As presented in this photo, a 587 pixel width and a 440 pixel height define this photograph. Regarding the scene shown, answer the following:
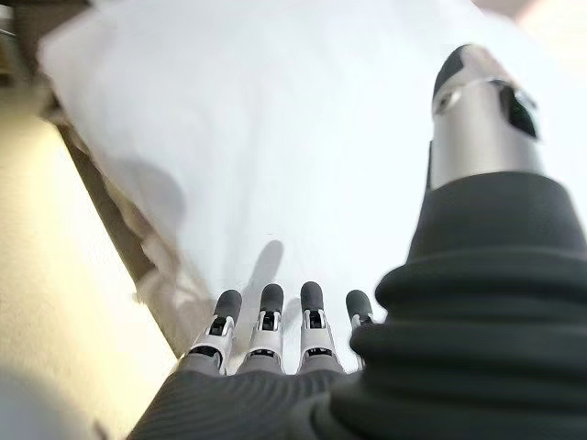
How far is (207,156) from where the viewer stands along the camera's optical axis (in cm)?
24.4

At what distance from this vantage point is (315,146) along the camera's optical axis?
231mm

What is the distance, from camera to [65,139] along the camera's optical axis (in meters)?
0.414

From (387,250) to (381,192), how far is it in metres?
0.046

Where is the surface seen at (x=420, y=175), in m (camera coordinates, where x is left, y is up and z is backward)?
(-0.099, 0.039, -0.225)

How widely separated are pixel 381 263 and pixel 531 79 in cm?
28.7

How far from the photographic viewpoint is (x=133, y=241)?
0.372m

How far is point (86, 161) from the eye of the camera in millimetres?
402

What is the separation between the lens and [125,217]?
382 mm

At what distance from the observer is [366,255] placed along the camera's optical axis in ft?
0.693

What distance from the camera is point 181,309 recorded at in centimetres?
30.1

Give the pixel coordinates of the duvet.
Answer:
(276,138)

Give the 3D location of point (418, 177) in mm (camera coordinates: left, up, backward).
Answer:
(-98, 38, -225)
